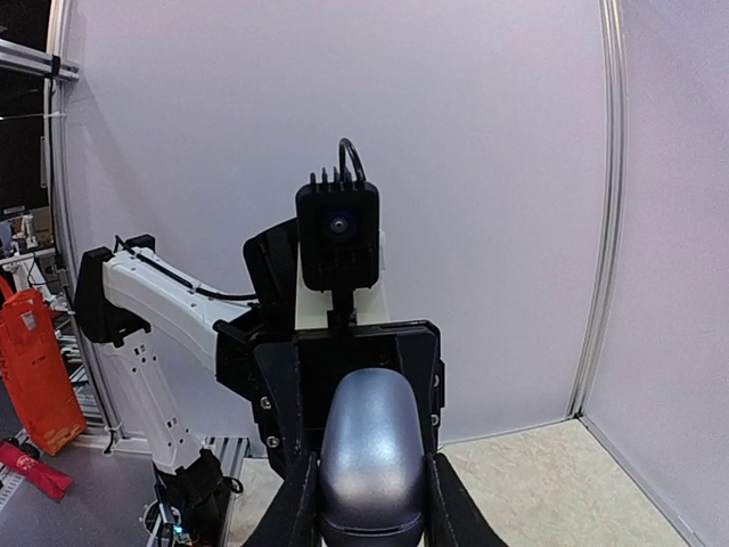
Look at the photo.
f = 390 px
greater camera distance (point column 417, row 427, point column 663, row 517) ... Point column 663, row 517
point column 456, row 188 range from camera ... 0.62 metres
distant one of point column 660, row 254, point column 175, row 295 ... Point column 660, row 254
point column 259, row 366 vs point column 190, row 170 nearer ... Point column 259, row 366
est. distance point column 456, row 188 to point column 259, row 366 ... 0.52 metres
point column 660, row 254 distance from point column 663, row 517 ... 0.46 metres
